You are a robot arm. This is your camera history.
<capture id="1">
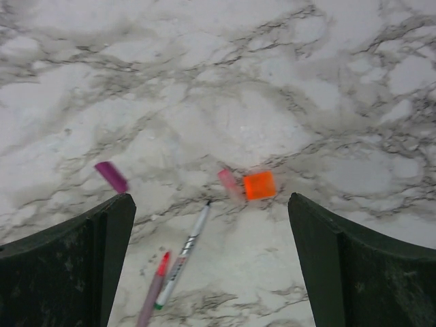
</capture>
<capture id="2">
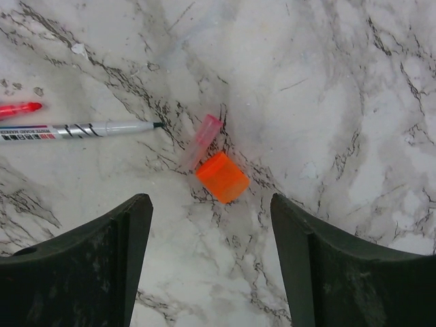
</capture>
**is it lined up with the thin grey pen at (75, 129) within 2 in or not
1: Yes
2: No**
2: No

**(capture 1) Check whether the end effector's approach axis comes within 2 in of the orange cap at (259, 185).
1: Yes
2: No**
2: No

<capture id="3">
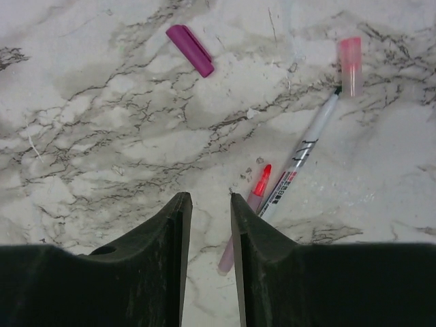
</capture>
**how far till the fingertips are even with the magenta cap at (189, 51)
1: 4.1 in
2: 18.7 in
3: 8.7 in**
1: 4.1 in

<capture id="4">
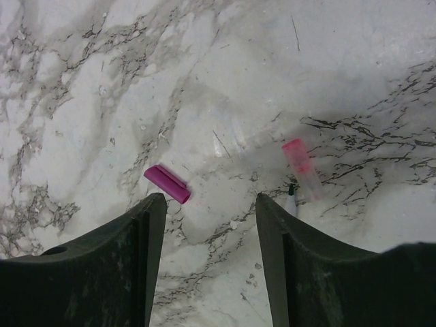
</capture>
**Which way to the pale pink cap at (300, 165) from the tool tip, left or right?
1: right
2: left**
1: right

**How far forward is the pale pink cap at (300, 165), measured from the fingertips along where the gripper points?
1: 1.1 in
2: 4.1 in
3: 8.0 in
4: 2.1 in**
1: 1.1 in

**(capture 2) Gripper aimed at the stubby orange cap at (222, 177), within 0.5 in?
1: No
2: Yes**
1: No

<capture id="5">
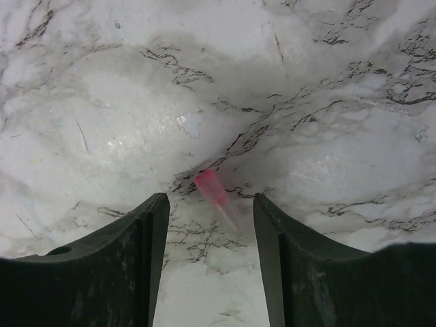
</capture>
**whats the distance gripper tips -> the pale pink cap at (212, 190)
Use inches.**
0.6 in

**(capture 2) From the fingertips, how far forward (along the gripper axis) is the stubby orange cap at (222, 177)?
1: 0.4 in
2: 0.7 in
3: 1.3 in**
3: 1.3 in

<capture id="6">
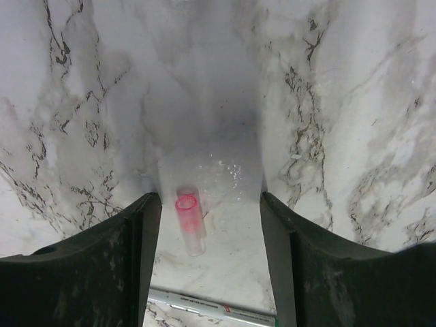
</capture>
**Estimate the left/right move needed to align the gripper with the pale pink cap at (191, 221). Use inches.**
left 0.5 in

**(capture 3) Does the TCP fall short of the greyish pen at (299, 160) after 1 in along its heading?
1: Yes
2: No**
1: Yes

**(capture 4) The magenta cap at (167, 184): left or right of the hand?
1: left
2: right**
1: left

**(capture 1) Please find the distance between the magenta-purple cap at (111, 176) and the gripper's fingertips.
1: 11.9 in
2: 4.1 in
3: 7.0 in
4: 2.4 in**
3: 7.0 in

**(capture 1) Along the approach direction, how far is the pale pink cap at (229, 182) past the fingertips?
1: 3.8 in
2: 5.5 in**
1: 3.8 in

